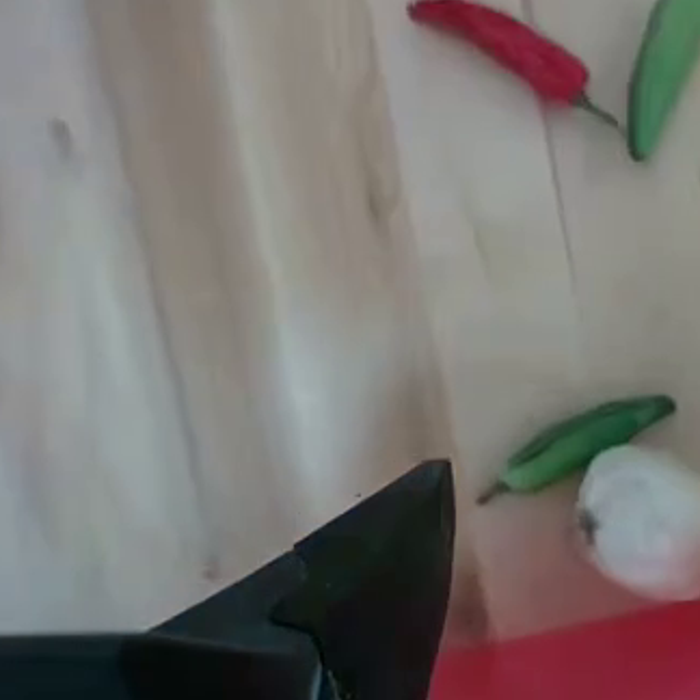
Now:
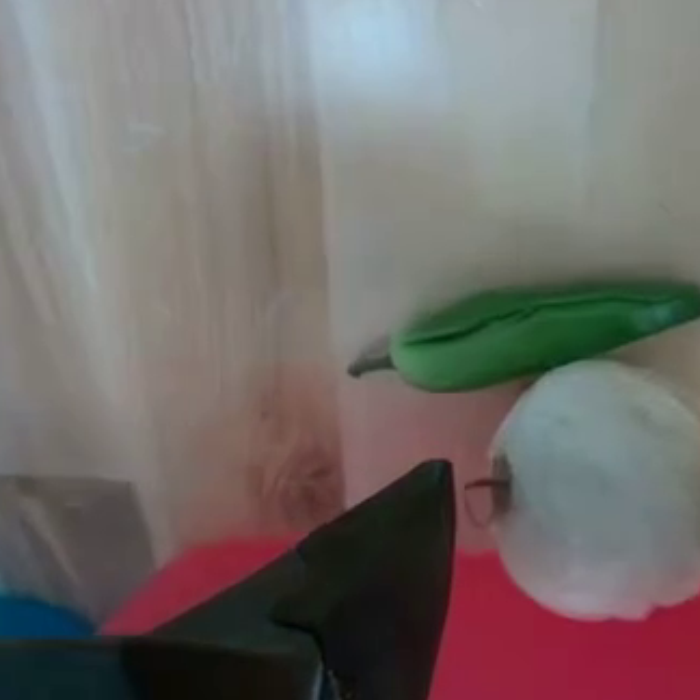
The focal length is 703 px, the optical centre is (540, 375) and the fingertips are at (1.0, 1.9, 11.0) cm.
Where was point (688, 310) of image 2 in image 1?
[665, 407]
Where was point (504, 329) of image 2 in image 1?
[565, 439]
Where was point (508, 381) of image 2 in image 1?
[576, 471]
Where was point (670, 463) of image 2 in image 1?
[681, 506]
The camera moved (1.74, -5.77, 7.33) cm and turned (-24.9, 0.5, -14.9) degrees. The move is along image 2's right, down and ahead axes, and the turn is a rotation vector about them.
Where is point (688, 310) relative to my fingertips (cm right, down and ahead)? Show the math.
Match in image 1: (665, 407)
Lens distortion: small
With the camera's turn undone = (665, 407) rotated by (24.9, -0.5, 14.9) degrees = (696, 125)
Disparity in y = 125 - 310 = -185 px
Pixels from centre = 125 - 375 = -250 px
Depth = (focal length * move down - pixels from centre * move ahead) / disparity = (703 * (-5.77) - (-250) * 7.33) / (-185) = (-4056.31 - (-1832.5)) / (-185) = -2223.81 / (-185) = 12.0 cm
Right of the camera = (x - centre x) * depth / focal length = (688 - 540) * 12.0 / 703 = 2.5 cm
Down from the camera = (y - centre y) * depth / focal length = (310 - 375) * 12.0 / 703 = -1.1 cm
Offset = (right, down, depth) - fingertips = (2.5, -1.1, 12.0) - (1.0, 1.9, 11.0) = (1.5, -3.0, 1.0) cm
Between the fingers? no
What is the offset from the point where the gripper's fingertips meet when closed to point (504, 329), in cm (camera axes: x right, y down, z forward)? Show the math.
Match in image 1: (565, 439)
Lens distortion: small
With the camera's turn undone = (565, 439) rotated by (24.9, -0.5, 14.9) degrees = (583, 131)
Disparity in y = 131 - 329 = -198 px
Pixels from centre = 131 - 375 = -244 px
Depth = (focal length * move down - pixels from centre * move ahead) / disparity = (703 * (-5.77) - (-244) * 7.33) / (-198) = (-4056.31 - (-1788.52)) / (-198) = -2267.79 / (-198) = 11.5 cm
Right of the camera = (x - centre x) * depth / focal length = (504 - 540) * 11.5 / 703 = -0.6 cm
Down from the camera = (y - centre y) * depth / focal length = (329 - 375) * 11.5 / 703 = -0.8 cm
Offset = (right, down, depth) - fingertips = (-0.6, -0.8, 11.5) - (1.0, 1.9, 11.0) = (-1.6, -2.7, 0.5) cm
Between the fingers? no
